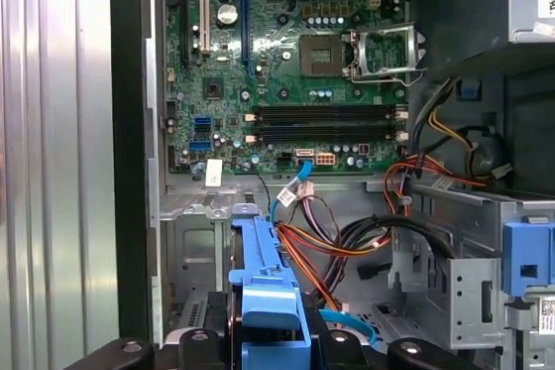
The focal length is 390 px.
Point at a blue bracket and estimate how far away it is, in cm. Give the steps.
Location: (527, 242)
Opposite edges: (528, 223), (528, 287)
Span in the image = 287 − 223 = 64 px
True span ≈ 4.1 cm
Distance = focal length × true span ÷ span in the image = 390 × 4.1 ÷ 64 = 25.0 cm
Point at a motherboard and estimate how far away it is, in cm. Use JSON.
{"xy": [263, 98], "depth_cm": 39.8}
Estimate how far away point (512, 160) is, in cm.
39.4
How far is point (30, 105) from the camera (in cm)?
41.9
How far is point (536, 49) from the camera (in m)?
0.272
